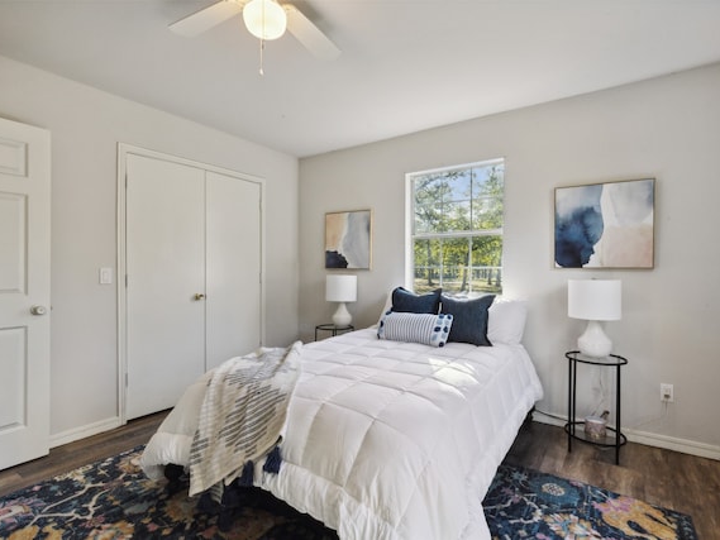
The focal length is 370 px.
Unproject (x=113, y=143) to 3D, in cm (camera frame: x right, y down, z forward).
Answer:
(-184, -95, 289)

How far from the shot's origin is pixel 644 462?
2.20 metres

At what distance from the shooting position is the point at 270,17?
5.41 feet

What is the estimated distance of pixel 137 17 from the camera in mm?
1993

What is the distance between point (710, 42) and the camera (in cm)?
201

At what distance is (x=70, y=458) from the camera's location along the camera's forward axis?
2421 millimetres

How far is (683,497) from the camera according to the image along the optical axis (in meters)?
1.84

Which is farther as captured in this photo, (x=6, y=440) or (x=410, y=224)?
(x=410, y=224)

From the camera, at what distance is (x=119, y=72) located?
2.55 metres

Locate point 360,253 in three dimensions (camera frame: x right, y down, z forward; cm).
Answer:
(1, -17, 388)

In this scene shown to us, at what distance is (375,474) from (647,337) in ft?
7.32

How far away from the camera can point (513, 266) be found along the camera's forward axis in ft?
9.69

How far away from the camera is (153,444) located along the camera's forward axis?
73.3 inches

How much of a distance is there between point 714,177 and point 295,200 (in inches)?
144

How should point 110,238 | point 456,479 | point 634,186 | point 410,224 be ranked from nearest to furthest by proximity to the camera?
point 456,479, point 634,186, point 110,238, point 410,224

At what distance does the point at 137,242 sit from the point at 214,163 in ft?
3.33

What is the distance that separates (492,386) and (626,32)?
6.72 ft

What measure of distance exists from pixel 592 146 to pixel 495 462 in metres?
2.26

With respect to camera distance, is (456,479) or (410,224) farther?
(410,224)

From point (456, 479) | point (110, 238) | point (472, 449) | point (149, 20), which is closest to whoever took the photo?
point (456, 479)

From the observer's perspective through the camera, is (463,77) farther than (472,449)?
Yes

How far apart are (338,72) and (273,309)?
2526mm

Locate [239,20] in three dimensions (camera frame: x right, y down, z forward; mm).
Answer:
(-633, -1322, 2014)
